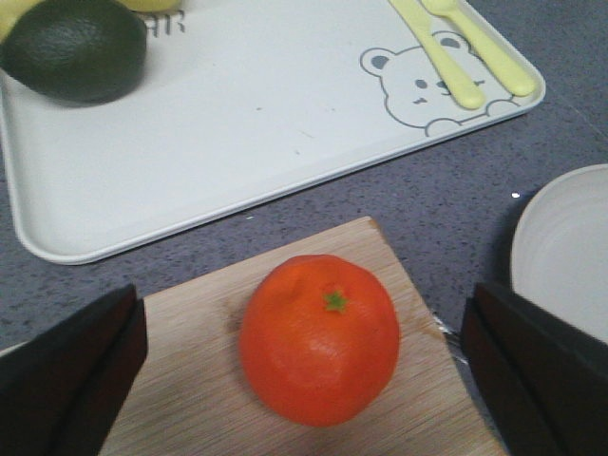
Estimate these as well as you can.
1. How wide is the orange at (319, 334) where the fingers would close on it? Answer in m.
About 0.065m
